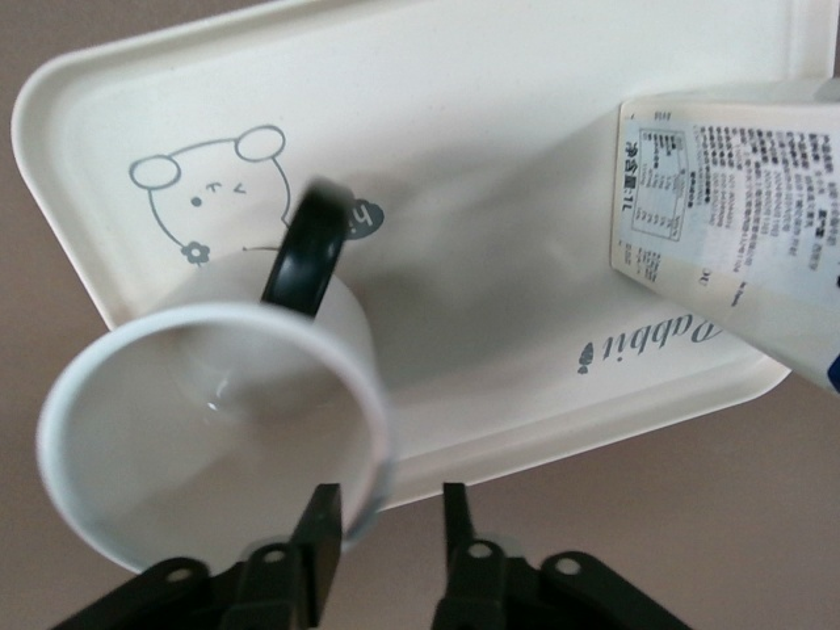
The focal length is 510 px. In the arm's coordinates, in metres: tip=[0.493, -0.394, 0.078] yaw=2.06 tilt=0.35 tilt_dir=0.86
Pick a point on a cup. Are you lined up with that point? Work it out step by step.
Cup: at (217, 421)
Spot straight below the gripper: (379, 385)
Error right in the image ≈ -0.070 m
Error up in the image ≈ -0.001 m
Image right, in the arm's axes = (cos(yaw), sin(yaw)) = (cos(2.06), sin(2.06)) = (-0.470, 0.883)
Image up, in the arm's axes = (-sin(yaw), cos(yaw)) = (-0.883, -0.470)
Move = error right * image right + error up * image up = -0.070 * (-0.470, 0.883) + (-0.001) * (-0.883, -0.470) = (0.034, -0.061) m
New position = tip + move = (0.493, -0.394) + (0.034, -0.061) = (0.527, -0.455) m
Distance to move = sqrt(0.034^2 + (-0.061)^2) = 0.070 m
Lined up (within 0.02 m)? 0.070 >= 0.02, so no
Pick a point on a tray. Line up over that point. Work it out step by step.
Tray: at (526, 197)
Spot straight below the gripper: (379, 385)
Error right in the image ≈ 0.066 m
Error up in the image ≈ 0.084 m
Image right, in the arm's axes = (cos(yaw), sin(yaw)) = (cos(2.06), sin(2.06)) = (-0.470, 0.883)
Image up, in the arm's axes = (-sin(yaw), cos(yaw)) = (-0.883, -0.470)
Move = error right * image right + error up * image up = 0.066 * (-0.470, 0.883) + 0.084 * (-0.883, -0.470) = (-0.105, 0.019) m
New position = tip + move = (0.493, -0.394) + (-0.105, 0.019) = (0.388, -0.375) m
Distance to move = sqrt((-0.105)^2 + 0.019^2) = 0.107 m
Lined up to begin with (within 0.02 m)? 0.107 >= 0.02, so no
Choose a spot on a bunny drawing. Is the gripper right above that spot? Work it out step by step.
Bunny drawing: at (217, 197)
Spot straight below the gripper: (379, 385)
Error right in the image ≈ -0.058 m
Error up in the image ≈ 0.089 m
Image right, in the arm's axes = (cos(yaw), sin(yaw)) = (cos(2.06), sin(2.06)) = (-0.470, 0.883)
Image up, in the arm's axes = (-sin(yaw), cos(yaw)) = (-0.883, -0.470)
Move = error right * image right + error up * image up = -0.058 * (-0.470, 0.883) + 0.089 * (-0.883, -0.470) = (-0.051, -0.093) m
New position = tip + move = (0.493, -0.394) + (-0.051, -0.093) = (0.442, -0.487) m
Distance to move = sqrt((-0.051)^2 + (-0.093)^2) = 0.106 m
Lined up (within 0.02 m)? 0.106 >= 0.02, so no
